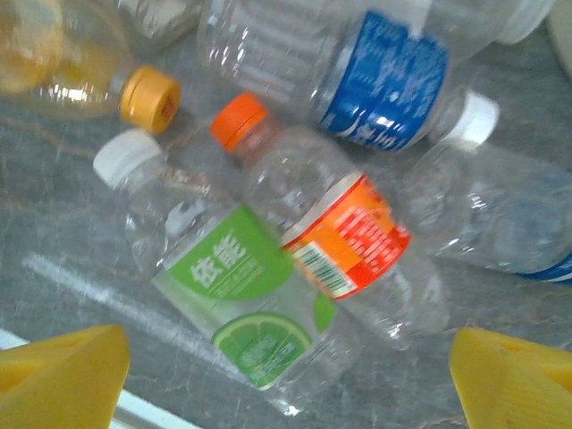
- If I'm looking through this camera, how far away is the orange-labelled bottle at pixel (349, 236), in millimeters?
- 167 millimeters
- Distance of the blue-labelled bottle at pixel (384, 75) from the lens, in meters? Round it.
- 0.16 meters
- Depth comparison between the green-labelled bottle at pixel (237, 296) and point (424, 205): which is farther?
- Point (424, 205)
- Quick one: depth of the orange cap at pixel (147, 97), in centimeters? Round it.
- 17 centimeters
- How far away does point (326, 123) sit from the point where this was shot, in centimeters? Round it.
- 18 centimeters
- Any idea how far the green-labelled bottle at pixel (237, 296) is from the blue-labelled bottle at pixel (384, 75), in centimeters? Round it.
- 12 centimeters
